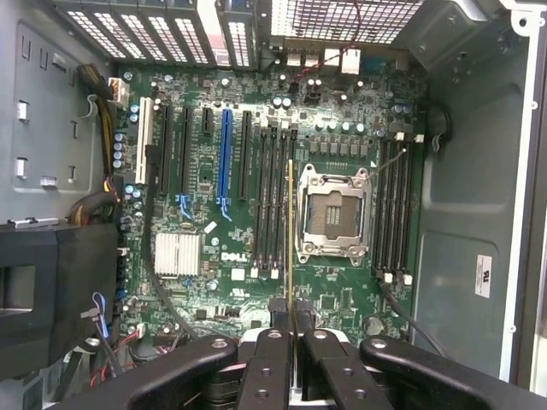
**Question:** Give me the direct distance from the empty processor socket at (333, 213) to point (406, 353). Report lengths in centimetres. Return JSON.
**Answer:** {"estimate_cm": 26}

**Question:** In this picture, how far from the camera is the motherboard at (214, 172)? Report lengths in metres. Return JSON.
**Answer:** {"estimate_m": 0.35}

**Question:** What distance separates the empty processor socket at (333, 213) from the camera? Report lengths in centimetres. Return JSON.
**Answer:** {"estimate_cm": 35}

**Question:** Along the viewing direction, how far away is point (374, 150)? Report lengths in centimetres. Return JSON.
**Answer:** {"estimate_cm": 35}

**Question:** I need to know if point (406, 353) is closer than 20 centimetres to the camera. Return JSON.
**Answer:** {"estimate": true}

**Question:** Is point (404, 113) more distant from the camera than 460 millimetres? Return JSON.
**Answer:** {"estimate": false}

